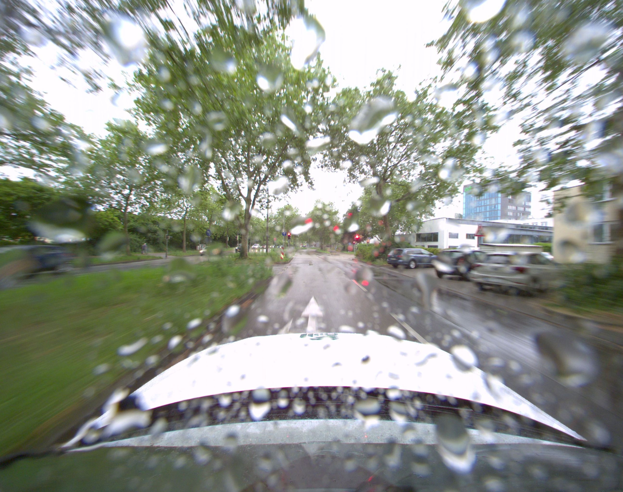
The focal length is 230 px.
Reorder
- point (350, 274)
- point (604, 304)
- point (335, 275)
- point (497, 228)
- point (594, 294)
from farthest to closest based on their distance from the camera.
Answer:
point (497, 228), point (350, 274), point (335, 275), point (594, 294), point (604, 304)

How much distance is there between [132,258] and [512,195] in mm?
30872

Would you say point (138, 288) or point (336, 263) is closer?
point (138, 288)

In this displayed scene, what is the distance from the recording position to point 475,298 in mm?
7398

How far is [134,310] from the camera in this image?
4.66m

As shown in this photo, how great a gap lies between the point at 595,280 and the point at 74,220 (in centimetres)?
3529

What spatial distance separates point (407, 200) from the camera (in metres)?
22.2

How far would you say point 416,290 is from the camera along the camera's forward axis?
836 centimetres

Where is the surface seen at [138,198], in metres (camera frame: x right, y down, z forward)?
(-21.44, -5.55, 28.19)

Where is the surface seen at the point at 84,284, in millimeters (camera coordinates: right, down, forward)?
(-6350, 1070, 6406)

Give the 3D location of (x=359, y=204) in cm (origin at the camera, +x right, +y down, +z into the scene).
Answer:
(1184, -1079, 6352)

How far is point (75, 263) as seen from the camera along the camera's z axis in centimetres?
1422

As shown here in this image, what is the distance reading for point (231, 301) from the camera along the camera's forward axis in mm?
5799

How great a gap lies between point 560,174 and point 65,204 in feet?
112

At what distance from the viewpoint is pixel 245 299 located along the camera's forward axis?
21.0 feet

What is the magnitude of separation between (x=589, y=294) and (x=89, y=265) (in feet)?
90.2

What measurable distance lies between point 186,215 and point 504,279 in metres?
39.7

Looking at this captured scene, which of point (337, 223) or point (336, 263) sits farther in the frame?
point (337, 223)

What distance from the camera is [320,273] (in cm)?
1281

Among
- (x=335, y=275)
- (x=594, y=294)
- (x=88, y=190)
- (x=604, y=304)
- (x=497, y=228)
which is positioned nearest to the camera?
(x=604, y=304)

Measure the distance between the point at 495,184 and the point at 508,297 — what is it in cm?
661

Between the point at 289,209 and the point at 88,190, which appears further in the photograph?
the point at 289,209

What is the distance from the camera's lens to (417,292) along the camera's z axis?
796cm
